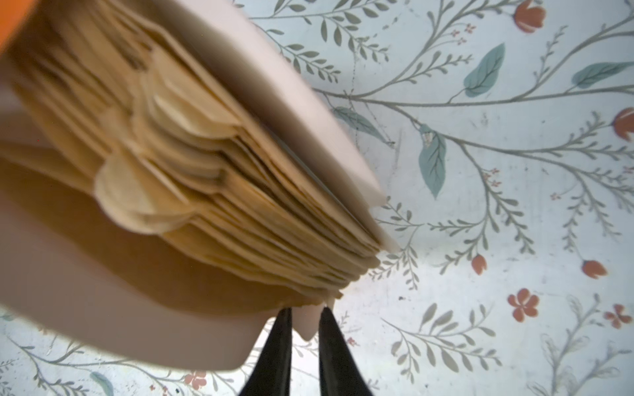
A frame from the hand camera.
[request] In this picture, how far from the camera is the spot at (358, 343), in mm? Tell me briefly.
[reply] Roughly 138 millimetres.
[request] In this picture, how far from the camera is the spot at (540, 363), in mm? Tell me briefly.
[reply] Roughly 125 millimetres.
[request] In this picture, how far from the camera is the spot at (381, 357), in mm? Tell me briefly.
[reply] Roughly 136 millimetres.
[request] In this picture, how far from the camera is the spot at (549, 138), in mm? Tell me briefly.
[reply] Roughly 123 millimetres.
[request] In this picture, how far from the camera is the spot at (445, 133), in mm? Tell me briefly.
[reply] Roughly 129 millimetres.
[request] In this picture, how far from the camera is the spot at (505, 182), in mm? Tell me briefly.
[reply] Roughly 126 millimetres.
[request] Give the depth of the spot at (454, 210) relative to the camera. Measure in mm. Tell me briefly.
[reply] Maybe 130 millimetres.
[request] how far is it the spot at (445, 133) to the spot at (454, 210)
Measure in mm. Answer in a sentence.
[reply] It's about 42 millimetres.
